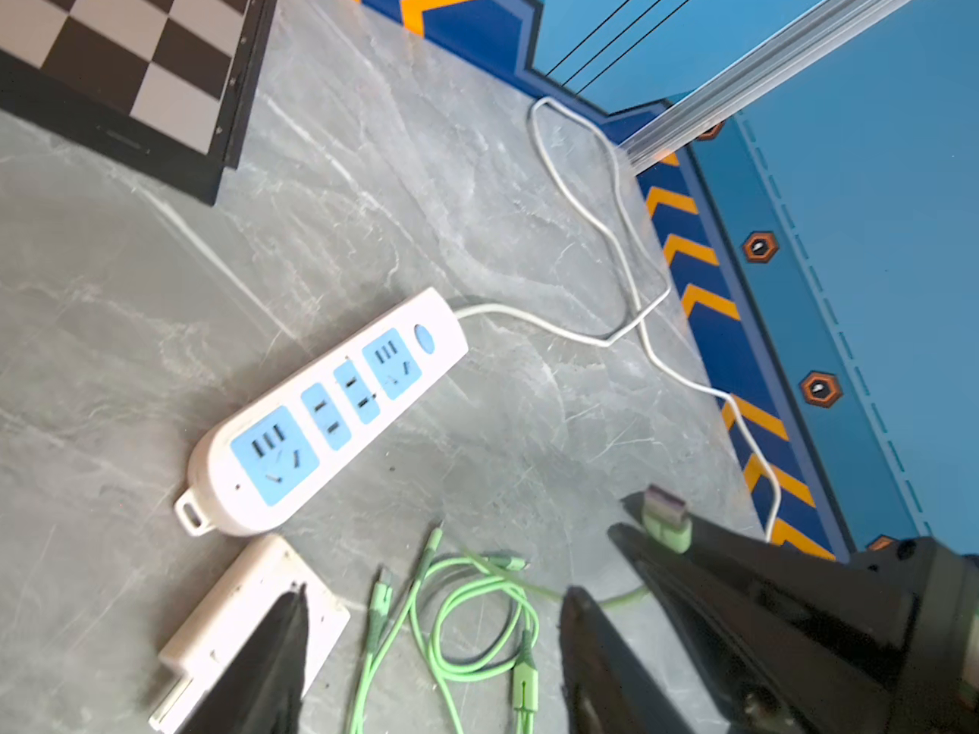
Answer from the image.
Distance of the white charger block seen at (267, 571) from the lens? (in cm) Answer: 21.9 cm
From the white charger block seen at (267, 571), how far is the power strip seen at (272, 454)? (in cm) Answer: 4.7 cm
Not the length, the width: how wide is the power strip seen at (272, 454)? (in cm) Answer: 5.0 cm
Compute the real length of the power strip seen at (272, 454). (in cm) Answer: 19.6 cm
